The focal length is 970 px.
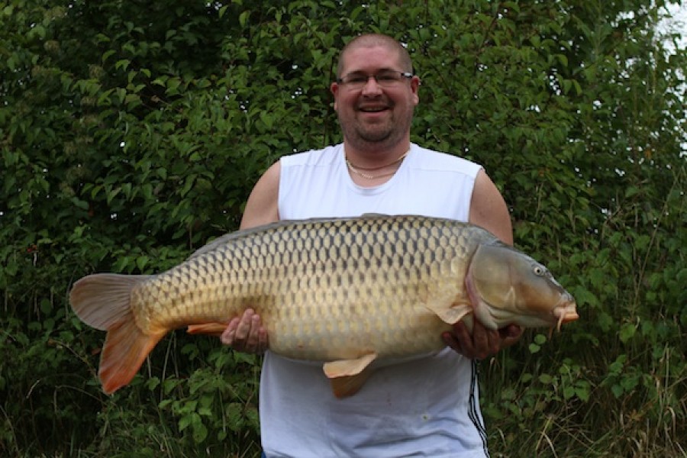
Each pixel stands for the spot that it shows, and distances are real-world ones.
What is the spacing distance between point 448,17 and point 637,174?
3.39ft

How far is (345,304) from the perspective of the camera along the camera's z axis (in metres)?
1.77

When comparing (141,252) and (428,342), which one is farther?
(141,252)

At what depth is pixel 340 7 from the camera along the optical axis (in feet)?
13.1

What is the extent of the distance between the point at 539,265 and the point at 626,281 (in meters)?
1.92

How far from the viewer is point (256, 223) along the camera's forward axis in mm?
2105

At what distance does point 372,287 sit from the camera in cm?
176

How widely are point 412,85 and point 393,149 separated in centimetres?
17

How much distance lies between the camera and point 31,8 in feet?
13.3

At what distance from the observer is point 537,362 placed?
3488 mm

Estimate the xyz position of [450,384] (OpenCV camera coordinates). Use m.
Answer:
(0.21, 0.30, 1.90)

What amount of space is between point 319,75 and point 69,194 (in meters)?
1.09

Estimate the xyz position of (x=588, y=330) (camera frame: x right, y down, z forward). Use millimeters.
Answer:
(884, 367, 3500)

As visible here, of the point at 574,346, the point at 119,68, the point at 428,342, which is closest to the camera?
the point at 428,342

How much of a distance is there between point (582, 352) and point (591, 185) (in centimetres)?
83

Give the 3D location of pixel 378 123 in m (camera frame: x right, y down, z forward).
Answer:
(0.07, -0.22, 2.02)

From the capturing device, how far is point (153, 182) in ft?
12.1

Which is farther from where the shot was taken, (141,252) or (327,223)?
(141,252)

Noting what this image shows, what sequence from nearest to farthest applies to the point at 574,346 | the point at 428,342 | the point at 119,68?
the point at 428,342
the point at 574,346
the point at 119,68

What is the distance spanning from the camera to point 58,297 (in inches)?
154

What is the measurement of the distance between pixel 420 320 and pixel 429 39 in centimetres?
203

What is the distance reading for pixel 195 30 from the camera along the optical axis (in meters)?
4.21

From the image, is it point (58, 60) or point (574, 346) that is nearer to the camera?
point (574, 346)
